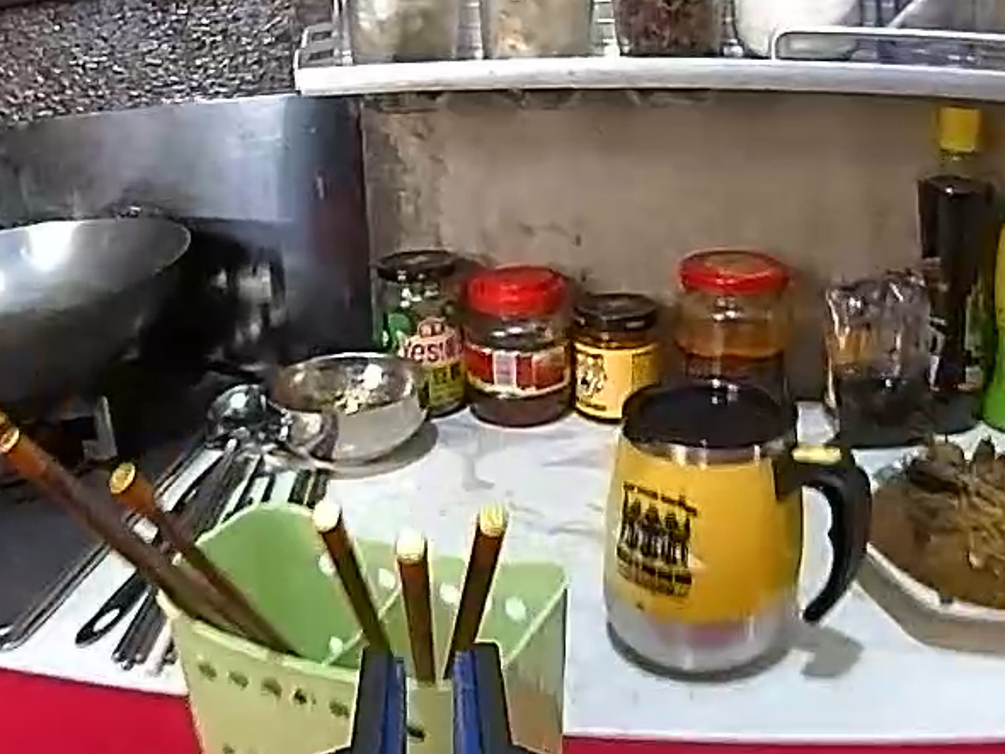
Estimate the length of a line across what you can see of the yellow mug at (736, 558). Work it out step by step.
Actual size ≈ 14.4 cm
Endpoints: (734, 669), (741, 385)
Size in pixels = sqrt((741 - 734)^2 + (669 - 385)^2) = 284 px
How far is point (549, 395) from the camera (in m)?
0.819
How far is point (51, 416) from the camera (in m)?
0.745
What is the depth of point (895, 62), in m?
0.618
